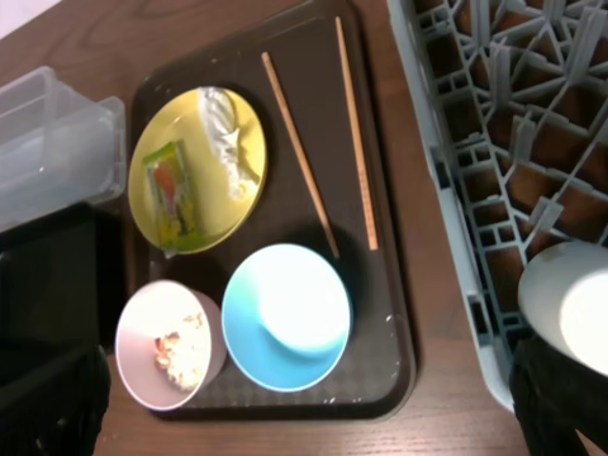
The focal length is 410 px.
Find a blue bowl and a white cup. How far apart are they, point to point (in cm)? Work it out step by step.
Blue bowl: at (286, 303), depth: about 38.4 cm
White cup: at (607, 310), depth: about 20.2 cm
Gap in the image plane: about 16.8 cm
Depth gap = 38.4 - 20.2 = 18.2 cm
Straight-line distance = sqrt(gap in the image plane^2 + depth gap^2) = sqrt(16.8^2 + 18.2^2) = 24.8 cm
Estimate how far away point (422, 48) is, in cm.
33.0
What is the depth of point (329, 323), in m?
0.364
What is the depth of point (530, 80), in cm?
32.4
